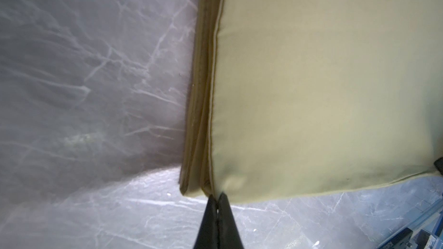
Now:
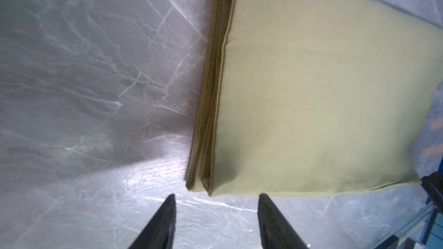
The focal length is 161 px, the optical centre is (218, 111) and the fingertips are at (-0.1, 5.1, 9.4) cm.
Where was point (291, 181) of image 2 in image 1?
[305, 183]
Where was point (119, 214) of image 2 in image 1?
[99, 219]
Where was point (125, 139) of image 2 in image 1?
[98, 132]
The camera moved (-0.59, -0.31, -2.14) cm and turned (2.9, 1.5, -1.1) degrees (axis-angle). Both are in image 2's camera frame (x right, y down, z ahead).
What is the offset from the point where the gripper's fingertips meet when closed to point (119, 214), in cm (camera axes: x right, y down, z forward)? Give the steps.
In image 1: (99, 219)
Lens distortion: small
With the camera's turn undone = (99, 219) rotated by (-2.9, -1.5, 1.1) degrees = (86, 231)
Shift in x = 86 - 119 = -33 px
Pixels from centre = 86 - 218 = -132 px
Depth = (focal length × move right - pixels from centre × move ahead) / shift = (161 × (-0.59) - (-132) × (-2.14)) / (-33) = (-94.99 - 282.48) / (-33) = -377.47 / (-33) = 11.4 cm
Right of the camera ≈ -7.0 cm
Down from the camera ≈ 6.8 cm
Offset = (right, down, depth) - fingertips = (-7.0, 6.8, 11.4) - (-0.1, 5.1, 9.4) = (-6.9, 1.7, 2.0) cm
Between the fingers? no
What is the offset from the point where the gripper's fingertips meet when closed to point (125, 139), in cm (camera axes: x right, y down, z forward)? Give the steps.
In image 1: (98, 132)
Lens distortion: small
With the camera's turn undone = (98, 132) rotated by (-2.9, -1.5, 1.1) degrees = (90, 138)
Shift in x = 90 - 125 = -35 px
Pixels from centre = 90 - 218 = -128 px
Depth = (focal length × move right - pixels from centre × move ahead) / shift = (161 × (-0.59) - (-128) × (-2.14)) / (-35) = (-94.99 - 273.92) / (-35) = -368.91 / (-35) = 10.5 cm
Right of the camera = (x - centre x) × depth / focal length = (125 - 218) × 10.5 / 161 = -6.1 cm
Down from the camera = (y - centre y) × depth / focal length = (139 - 111) × 10.5 / 161 = 1.8 cm
Offset = (right, down, depth) - fingertips = (-6.1, 1.8, 10.5) - (-0.1, 5.1, 9.4) = (-6.0, -3.3, 1.1) cm
Between the fingers? no
